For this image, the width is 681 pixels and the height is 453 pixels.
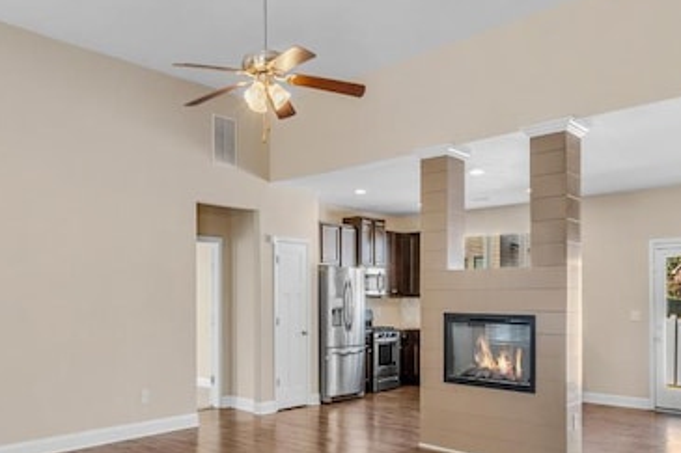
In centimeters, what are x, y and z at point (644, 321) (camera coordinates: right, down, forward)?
(401, 132, 821)

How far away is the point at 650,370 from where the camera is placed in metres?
8.08

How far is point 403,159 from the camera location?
6.11 m

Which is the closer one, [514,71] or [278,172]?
[514,71]

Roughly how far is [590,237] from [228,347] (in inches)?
211

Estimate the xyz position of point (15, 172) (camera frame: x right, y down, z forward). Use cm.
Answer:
(-293, -49, 487)

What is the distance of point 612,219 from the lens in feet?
28.1

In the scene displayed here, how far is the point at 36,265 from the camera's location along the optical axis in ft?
16.2

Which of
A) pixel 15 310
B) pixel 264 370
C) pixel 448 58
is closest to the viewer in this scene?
pixel 15 310

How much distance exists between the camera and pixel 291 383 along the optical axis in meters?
7.31

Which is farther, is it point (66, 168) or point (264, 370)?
point (264, 370)

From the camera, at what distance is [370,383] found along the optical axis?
28.2ft

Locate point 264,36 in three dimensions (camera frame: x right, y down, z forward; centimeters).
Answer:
(-70, -164, 514)

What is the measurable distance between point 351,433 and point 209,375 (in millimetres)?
2717

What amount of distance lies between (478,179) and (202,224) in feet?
11.3

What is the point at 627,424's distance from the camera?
7.03 m

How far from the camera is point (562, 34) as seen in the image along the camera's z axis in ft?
16.6

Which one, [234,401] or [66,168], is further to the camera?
[234,401]

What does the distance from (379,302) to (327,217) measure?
2087 millimetres

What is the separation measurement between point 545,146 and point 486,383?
2.10 meters

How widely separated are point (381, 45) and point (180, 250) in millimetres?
2945

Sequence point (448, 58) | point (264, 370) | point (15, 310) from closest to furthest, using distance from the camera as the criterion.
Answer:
point (15, 310) → point (448, 58) → point (264, 370)

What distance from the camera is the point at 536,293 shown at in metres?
5.10
